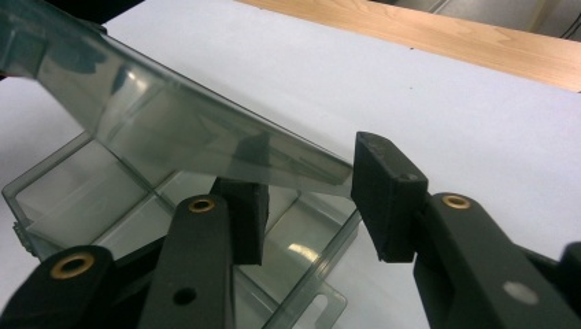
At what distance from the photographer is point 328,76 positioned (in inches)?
10.78

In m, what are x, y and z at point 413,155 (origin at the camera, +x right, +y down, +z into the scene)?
(0.086, -0.006, 0.208)

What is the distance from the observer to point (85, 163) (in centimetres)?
22.4

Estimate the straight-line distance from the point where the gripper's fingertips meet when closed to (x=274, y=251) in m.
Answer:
0.085

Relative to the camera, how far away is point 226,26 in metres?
0.363

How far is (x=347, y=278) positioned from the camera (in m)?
0.167

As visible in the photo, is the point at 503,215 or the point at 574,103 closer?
the point at 503,215

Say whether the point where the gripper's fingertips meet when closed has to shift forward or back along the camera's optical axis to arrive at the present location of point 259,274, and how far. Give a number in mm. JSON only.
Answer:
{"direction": "forward", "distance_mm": 62}

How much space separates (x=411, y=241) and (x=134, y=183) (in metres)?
0.194

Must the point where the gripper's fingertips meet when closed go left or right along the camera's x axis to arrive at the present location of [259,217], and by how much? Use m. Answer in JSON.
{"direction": "left", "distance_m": 0.017}

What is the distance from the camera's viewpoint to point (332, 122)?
238 mm

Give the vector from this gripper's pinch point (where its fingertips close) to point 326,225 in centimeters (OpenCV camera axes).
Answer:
(1.4, 3.2, 7.4)

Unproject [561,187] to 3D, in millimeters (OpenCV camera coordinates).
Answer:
(162, 14, 176)

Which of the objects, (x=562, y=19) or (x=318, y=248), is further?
(x=562, y=19)

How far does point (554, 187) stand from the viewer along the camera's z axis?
17.7cm

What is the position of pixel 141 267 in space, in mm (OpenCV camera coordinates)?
(-33, 23, 66)

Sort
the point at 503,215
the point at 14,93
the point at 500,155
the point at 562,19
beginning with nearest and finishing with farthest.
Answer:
the point at 503,215
the point at 500,155
the point at 14,93
the point at 562,19

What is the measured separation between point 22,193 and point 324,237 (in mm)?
206

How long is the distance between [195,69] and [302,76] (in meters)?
0.121

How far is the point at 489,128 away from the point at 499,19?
1.581 metres

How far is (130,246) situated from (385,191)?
6.01 inches

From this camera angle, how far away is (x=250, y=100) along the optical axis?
0.272m

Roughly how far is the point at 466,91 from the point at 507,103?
29 mm

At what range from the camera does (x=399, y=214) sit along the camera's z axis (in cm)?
7.7

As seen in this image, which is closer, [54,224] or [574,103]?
[54,224]

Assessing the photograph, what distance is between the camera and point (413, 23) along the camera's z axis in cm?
33.9

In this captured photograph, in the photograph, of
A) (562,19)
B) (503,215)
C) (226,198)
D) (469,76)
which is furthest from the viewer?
(562,19)
